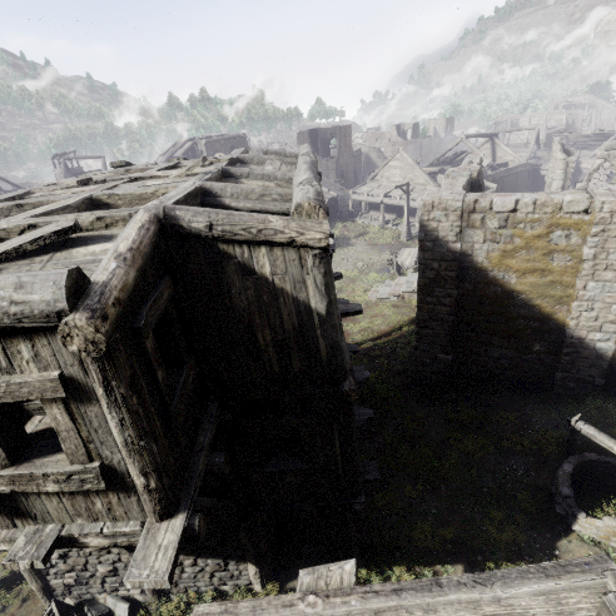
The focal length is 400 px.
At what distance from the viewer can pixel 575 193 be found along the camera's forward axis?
1185 cm

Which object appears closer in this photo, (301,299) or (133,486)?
(133,486)

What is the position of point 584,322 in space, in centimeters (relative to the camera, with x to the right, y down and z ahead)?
(855, 47, 1262)

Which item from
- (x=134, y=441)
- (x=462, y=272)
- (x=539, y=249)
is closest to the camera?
(x=134, y=441)

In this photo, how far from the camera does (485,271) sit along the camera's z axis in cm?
1352

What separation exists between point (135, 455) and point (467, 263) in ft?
40.3

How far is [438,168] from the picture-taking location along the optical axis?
43.7 metres

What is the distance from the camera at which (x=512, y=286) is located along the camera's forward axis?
13317 millimetres

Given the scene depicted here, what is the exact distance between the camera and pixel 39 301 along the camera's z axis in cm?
350

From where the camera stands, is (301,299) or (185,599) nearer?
(301,299)

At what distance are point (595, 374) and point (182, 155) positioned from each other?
48.2 meters

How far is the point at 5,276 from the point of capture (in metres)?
3.61

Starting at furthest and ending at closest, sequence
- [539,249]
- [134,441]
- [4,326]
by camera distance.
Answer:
[539,249], [134,441], [4,326]

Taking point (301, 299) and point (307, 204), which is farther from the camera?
point (301, 299)

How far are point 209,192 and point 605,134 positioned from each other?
5807 centimetres

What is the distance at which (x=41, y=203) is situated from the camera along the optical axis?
25.2 feet

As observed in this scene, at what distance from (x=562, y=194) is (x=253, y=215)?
34.6 feet

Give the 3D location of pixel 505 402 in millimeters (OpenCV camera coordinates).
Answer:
(7029, 3395, 14312)

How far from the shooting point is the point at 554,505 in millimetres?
9584

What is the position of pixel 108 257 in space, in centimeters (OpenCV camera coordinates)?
(-218, -55, 436)

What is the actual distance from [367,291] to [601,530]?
1851 centimetres

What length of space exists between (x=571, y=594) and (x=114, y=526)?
463cm

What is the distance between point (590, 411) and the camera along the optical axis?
12.1 m
